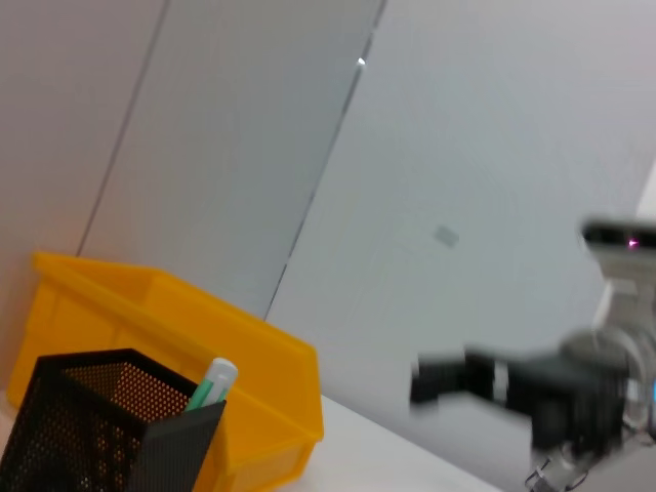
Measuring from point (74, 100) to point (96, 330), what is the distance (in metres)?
0.172

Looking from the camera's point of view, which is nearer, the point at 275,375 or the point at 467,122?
the point at 275,375

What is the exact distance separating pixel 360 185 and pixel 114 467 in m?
0.624

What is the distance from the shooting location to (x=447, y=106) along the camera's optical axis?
0.832 meters

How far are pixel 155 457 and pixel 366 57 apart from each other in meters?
0.688

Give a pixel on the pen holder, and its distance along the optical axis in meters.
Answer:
(93, 420), 0.291 meters

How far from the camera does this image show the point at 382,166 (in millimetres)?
854

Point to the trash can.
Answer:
(227, 350)

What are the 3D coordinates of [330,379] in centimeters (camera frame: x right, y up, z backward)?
(1.3, -18.1, -86.1)

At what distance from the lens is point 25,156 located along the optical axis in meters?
0.452

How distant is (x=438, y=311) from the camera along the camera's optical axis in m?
0.824

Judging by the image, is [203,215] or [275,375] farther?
[203,215]

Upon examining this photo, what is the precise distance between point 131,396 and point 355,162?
1.843 ft

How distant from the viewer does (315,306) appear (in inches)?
34.34

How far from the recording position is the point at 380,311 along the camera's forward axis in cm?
84.6

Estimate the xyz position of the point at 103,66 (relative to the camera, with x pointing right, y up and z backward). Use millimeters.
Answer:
(-166, 140, -482)

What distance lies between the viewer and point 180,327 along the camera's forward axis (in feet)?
1.845

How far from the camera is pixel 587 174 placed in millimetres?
780

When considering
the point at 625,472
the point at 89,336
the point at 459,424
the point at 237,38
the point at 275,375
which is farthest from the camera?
the point at 625,472
